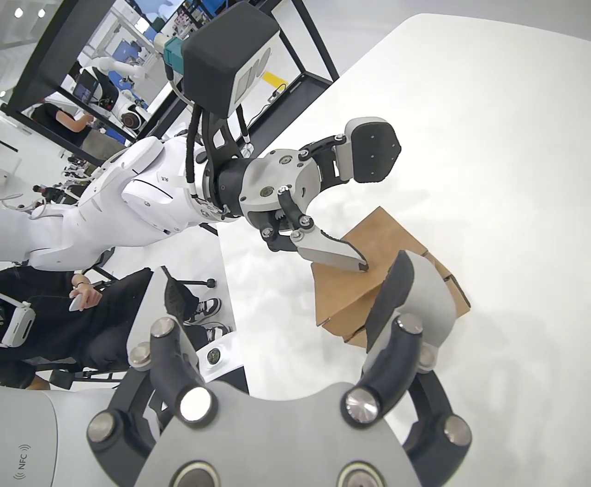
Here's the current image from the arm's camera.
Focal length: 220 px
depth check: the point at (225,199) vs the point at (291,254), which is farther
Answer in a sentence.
The point at (291,254) is the farther one.

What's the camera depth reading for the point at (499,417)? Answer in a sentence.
Its depth is about 0.152 m.

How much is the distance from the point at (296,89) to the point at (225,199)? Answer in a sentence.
They're about 0.955 m apart.

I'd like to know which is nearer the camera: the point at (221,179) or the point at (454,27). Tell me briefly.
The point at (221,179).

